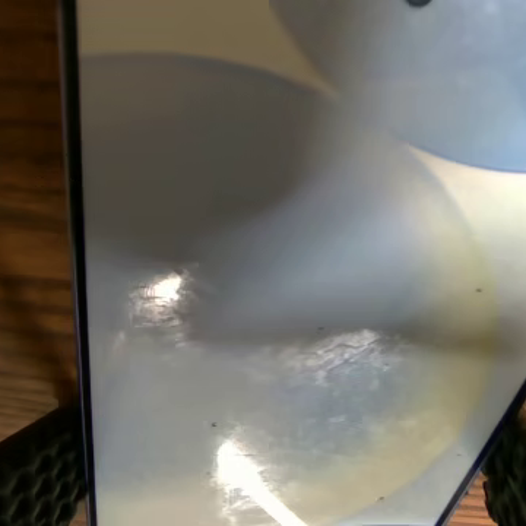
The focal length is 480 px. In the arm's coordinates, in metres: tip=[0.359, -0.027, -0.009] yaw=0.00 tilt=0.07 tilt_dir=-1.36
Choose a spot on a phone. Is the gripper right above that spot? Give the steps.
Phone: at (367, 168)
Where the gripper would land: (265, 431)
Offset right in the image: about 0.013 m
Offset up in the image: about 0.058 m
Image right, in the arm's axes = (cos(yaw), sin(yaw)) = (cos(0.00), sin(0.00)) = (1.000, 0.000)
Image up, in the arm's axes = (-sin(yaw), cos(yaw)) = (0.000, 1.000)
Move = offset right * image right + offset up * image up = 0.013 * (1.000, 0.000) + 0.058 * (0.000, 1.000) = (0.013, 0.058) m
New position = tip + move = (0.359, -0.027) + (0.013, 0.058) = (0.372, 0.031) m
Length of the move = sqrt(0.013^2 + 0.058^2) = 0.059 m
Lined up (within 0.02 m)? 0.059 >= 0.02, so no
